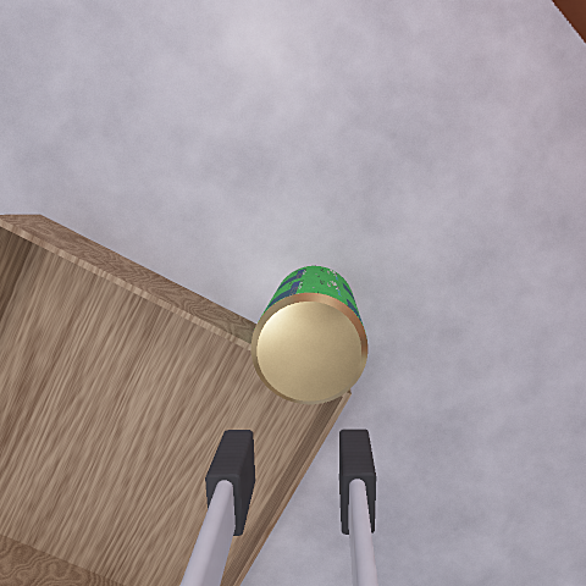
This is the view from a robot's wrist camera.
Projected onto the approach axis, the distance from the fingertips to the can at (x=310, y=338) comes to 4.1 inches.
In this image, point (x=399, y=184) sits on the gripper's right.
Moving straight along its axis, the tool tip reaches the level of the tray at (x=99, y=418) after 8.5 inches.
